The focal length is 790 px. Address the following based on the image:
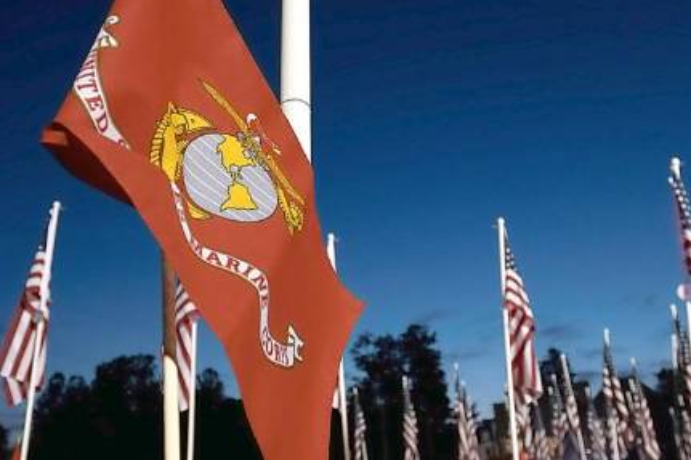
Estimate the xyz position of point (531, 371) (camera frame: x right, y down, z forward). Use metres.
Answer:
(4.00, 3.04, 17.20)

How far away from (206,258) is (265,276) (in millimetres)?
373

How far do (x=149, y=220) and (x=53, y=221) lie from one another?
53.8ft

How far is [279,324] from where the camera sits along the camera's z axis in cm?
324

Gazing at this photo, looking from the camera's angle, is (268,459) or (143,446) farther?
(143,446)

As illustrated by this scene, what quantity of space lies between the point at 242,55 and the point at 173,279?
4.01 ft

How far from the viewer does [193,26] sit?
345 cm

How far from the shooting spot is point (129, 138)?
275cm

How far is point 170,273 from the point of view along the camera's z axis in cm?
304

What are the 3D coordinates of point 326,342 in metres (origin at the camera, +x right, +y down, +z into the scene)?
(-0.09, 0.52, 3.64)

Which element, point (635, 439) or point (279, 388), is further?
point (635, 439)

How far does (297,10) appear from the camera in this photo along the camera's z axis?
4.52 meters

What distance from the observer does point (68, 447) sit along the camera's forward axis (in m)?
77.9

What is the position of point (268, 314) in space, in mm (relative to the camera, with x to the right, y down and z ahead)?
(-311, 341, 3157)

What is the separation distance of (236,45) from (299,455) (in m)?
1.89

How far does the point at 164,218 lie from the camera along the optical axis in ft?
8.73

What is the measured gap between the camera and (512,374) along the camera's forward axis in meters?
17.5

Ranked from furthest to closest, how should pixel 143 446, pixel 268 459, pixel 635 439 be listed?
pixel 143 446
pixel 635 439
pixel 268 459

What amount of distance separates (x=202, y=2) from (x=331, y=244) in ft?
58.6

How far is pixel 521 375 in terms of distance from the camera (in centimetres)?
1729

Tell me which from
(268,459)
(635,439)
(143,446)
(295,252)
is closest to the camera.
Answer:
(268,459)

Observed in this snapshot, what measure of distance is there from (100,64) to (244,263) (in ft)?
3.03

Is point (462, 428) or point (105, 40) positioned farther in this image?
point (462, 428)
